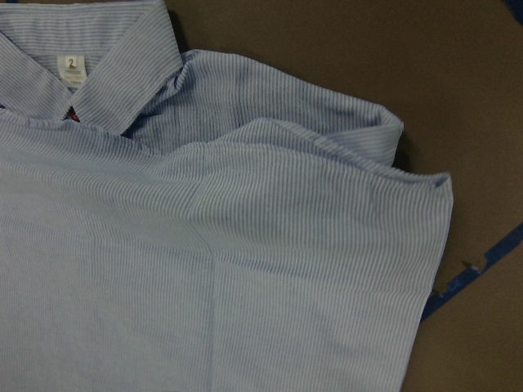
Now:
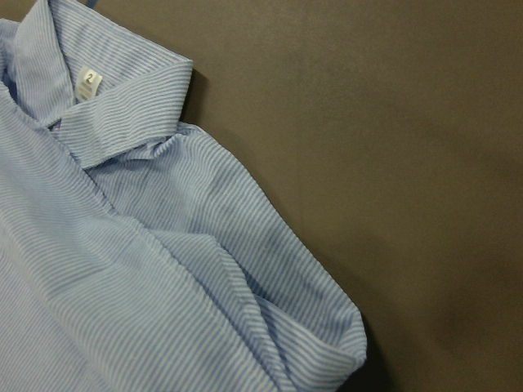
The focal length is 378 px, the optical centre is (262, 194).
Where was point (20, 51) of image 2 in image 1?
out of view
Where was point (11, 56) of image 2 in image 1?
out of view
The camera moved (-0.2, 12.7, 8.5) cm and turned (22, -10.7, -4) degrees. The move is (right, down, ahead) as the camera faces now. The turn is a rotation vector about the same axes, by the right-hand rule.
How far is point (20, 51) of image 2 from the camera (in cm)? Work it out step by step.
Match in image 1: out of view, so can't triangulate
Estimated depth ≈ 27.4 cm
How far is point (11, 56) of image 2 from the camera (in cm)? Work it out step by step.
Match in image 1: out of view, so can't triangulate
Estimated depth ≈ 28.7 cm
